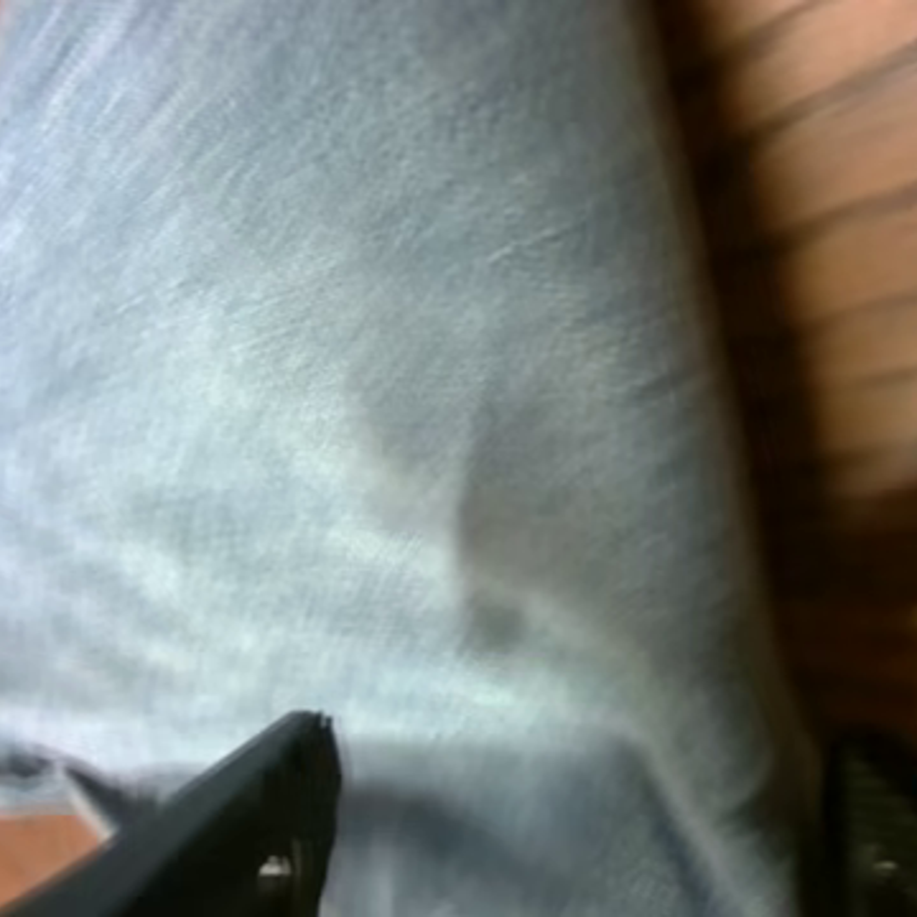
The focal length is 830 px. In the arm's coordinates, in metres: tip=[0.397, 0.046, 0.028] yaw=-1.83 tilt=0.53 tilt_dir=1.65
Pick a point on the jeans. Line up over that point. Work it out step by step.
Jeans: pixel (334, 436)
Spot straight below the gripper: (661, 629)
Offset right in the image ≈ -0.058 m
Offset up in the image ≈ 0.011 m
Image right, in the arm's axes = (cos(yaw), sin(yaw)) = (cos(-1.83), sin(-1.83)) = (-0.256, -0.967)
Image up, in the arm's axes = (-sin(yaw), cos(yaw)) = (0.967, -0.256)
Move = offset right * image right + offset up * image up = -0.058 * (-0.256, -0.967) + 0.011 * (0.967, -0.256) = (0.025, 0.053) m
New position = tip + move = (0.397, 0.046) + (0.025, 0.053) = (0.422, 0.099) m
Length of the move = sqrt(0.025^2 + 0.053^2) = 0.059 m
Already lined up (within 0.02 m)? 0.059 >= 0.02, so no
